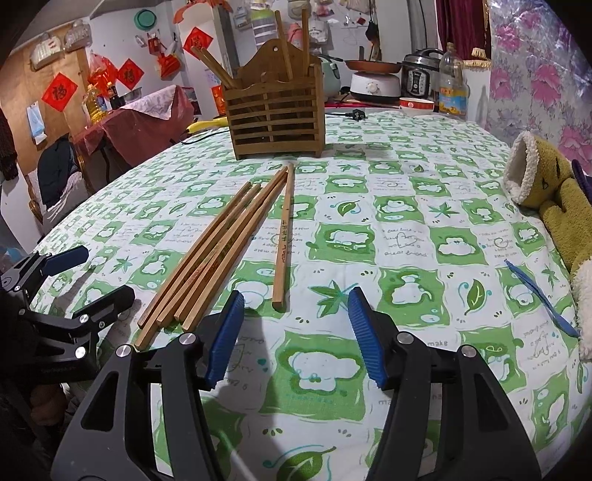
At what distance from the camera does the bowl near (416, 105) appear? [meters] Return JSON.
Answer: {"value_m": 0.549}
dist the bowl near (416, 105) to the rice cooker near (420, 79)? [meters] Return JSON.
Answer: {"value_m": 0.268}
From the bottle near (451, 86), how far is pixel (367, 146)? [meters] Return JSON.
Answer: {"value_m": 0.568}
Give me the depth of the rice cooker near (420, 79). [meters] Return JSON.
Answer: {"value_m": 0.645}
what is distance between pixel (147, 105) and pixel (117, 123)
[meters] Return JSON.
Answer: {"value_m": 0.314}
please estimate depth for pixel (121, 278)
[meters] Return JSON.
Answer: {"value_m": 0.151}
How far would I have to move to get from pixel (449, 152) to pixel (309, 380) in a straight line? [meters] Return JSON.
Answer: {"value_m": 0.379}
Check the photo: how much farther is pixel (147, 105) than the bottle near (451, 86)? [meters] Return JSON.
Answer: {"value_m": 0.742}
